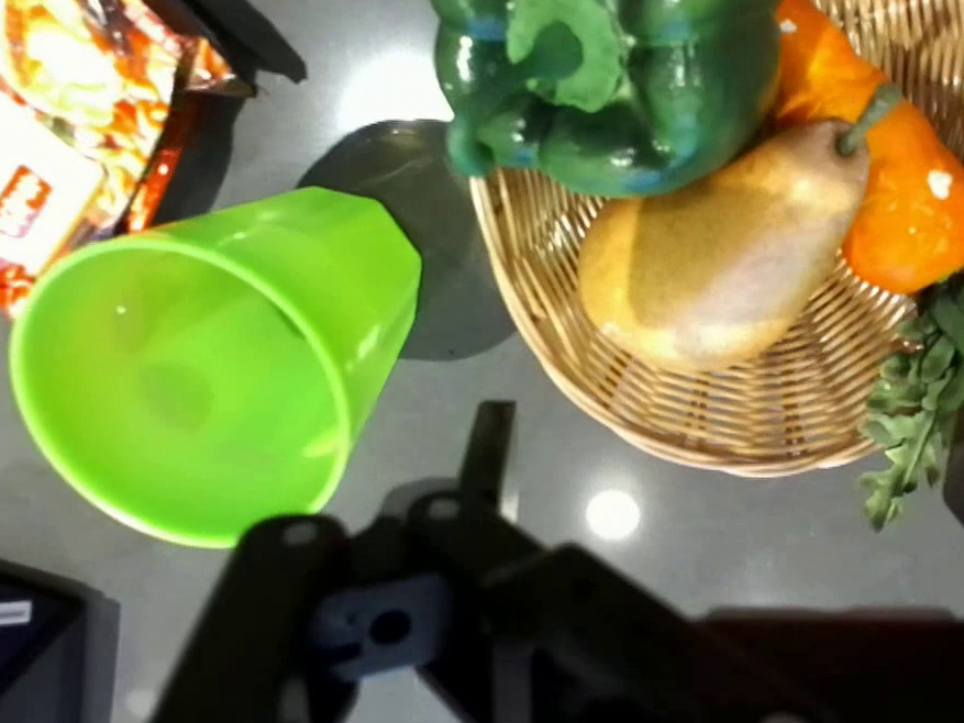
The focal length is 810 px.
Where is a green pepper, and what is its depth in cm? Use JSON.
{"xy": [605, 48], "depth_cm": 16.9}
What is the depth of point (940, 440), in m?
0.25
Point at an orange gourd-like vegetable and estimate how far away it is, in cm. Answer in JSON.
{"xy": [912, 243], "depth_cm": 22.9}
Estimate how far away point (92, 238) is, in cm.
27.2
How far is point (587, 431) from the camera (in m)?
0.33
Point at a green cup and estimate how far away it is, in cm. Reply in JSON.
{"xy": [209, 334], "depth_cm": 27.5}
